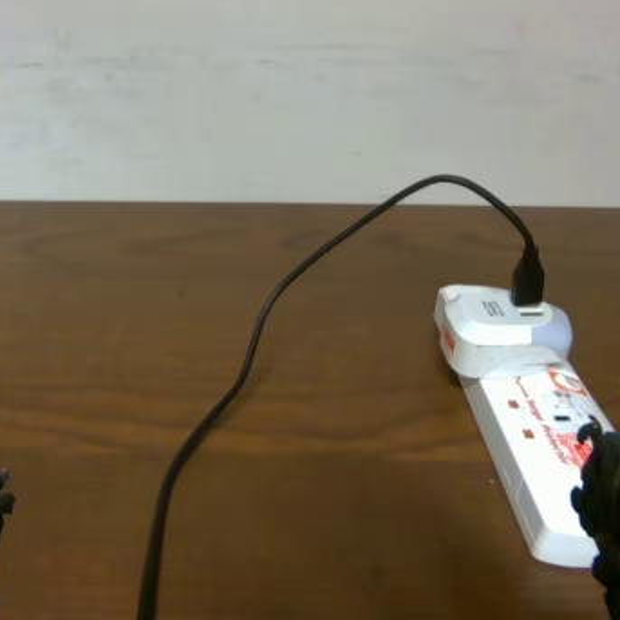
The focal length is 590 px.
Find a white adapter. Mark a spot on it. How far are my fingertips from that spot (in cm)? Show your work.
Where the fingertips would meet: at (268, 507), depth ~ 9.5 cm
White adapter: at (505, 346), depth ~ 32.5 cm
Forward = object depth - fingertip depth = 32.5 - 9.5 = 23.0 cm
Right of the fingertips ~ 13.1 cm
Down from the fingertips ~ -0.5 cm
Distance = sqrt(forward**2 + right**2 + down**2) = sqrt(23.0**2 + 13.1**2 + (-0.5)**2) = 26.5 cm
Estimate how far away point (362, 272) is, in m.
0.494
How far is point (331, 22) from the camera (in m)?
0.525
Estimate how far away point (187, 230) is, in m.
0.563
